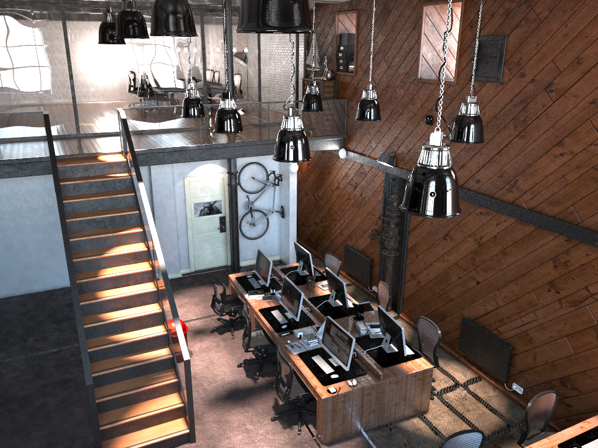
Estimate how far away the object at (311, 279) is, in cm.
959.0
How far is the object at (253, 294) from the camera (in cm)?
926.3
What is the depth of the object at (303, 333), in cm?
808.2
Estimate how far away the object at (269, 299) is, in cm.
909.7
